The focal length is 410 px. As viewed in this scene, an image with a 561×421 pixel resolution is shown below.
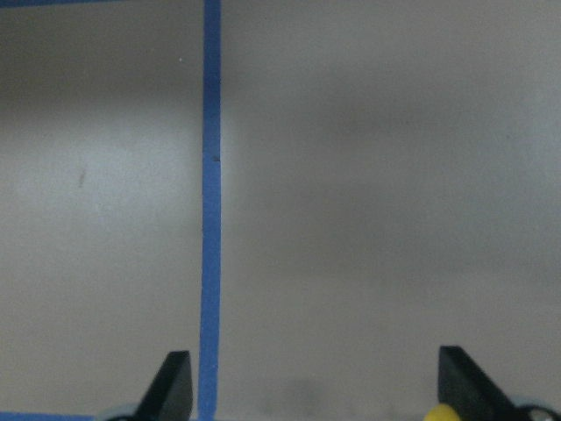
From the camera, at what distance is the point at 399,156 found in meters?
0.22

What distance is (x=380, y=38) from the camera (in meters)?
0.22

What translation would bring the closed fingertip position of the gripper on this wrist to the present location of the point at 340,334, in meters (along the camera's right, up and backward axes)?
(0.018, -0.005, -0.047)

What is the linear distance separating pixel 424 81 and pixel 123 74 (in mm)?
168

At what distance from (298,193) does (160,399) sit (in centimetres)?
12.9

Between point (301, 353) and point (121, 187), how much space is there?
131 millimetres

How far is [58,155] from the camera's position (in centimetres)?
22.8

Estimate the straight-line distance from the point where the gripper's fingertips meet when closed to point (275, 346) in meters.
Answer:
0.05

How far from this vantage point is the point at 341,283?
0.21 meters

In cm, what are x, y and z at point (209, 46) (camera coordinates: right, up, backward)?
(-4.1, 9.4, -23.0)

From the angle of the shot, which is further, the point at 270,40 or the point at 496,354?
the point at 270,40

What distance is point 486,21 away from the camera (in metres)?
0.22

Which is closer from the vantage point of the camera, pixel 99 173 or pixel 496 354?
pixel 496 354

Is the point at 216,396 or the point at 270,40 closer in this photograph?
the point at 216,396

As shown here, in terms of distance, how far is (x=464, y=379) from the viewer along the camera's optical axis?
124mm

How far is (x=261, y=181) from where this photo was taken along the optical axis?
21.9cm

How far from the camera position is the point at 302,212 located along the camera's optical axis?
0.709 feet

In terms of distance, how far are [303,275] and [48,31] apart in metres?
0.20

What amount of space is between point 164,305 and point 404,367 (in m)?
0.13

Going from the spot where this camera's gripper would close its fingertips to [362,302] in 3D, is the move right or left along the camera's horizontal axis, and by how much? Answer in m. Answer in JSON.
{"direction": "right", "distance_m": 0.029}

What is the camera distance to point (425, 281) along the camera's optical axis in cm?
20.8

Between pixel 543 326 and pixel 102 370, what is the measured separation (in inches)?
8.92

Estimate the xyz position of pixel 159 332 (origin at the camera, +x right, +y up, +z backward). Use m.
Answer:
(-0.064, -0.063, -0.213)

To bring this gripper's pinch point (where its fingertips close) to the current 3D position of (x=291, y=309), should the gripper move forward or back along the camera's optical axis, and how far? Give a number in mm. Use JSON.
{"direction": "forward", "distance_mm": 50}

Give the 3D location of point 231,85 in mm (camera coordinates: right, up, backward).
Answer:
(-28, 70, -226)
